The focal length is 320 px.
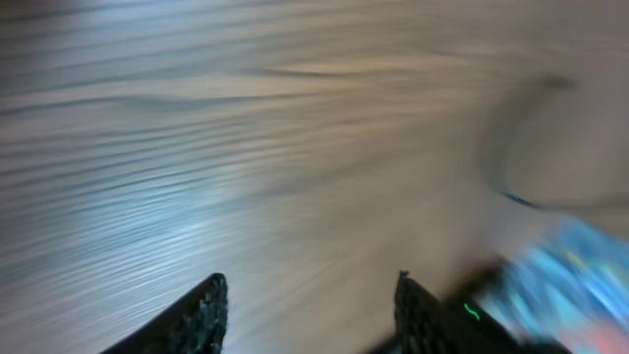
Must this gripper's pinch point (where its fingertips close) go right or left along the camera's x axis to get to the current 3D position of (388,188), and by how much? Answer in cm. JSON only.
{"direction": "right", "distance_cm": 6.3}

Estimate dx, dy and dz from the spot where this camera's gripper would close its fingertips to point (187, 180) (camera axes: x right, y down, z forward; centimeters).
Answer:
(-6.6, -3.2, 7.2)

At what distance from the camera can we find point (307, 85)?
181 millimetres

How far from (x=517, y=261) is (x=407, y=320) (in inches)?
26.39

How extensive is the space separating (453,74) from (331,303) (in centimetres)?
23.0

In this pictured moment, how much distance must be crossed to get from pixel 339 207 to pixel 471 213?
231 mm

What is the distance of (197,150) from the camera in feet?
0.533

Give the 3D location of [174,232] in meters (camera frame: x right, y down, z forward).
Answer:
(-0.078, 0.031, 0.177)

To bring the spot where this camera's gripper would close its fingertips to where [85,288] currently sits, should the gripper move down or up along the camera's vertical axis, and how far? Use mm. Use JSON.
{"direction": "down", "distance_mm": 23}

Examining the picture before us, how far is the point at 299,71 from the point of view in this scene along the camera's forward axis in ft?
0.571

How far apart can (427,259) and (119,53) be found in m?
0.365

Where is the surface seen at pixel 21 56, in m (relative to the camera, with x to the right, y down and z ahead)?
(-0.103, -0.042, 0.111)

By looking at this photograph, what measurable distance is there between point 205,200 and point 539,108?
0.384 m

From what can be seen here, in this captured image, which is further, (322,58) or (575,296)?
(575,296)

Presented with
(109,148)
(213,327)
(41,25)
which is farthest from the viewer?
(109,148)

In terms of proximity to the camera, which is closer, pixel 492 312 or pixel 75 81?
pixel 75 81

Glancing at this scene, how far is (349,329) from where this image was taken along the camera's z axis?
1.162 ft

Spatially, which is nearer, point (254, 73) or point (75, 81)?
point (75, 81)

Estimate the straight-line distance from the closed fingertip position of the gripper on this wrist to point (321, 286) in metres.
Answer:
0.198

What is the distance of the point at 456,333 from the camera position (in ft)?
0.199

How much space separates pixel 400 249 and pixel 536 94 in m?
0.225

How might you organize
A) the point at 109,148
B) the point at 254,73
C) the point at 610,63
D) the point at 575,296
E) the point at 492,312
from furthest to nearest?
1. the point at 575,296
2. the point at 492,312
3. the point at 610,63
4. the point at 254,73
5. the point at 109,148

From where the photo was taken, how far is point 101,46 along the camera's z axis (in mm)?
122

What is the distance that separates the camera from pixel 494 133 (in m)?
0.333

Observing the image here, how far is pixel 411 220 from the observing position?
0.319 meters

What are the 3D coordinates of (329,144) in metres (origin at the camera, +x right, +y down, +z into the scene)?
(0.009, -0.022, 0.211)

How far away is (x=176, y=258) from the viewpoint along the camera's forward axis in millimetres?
185
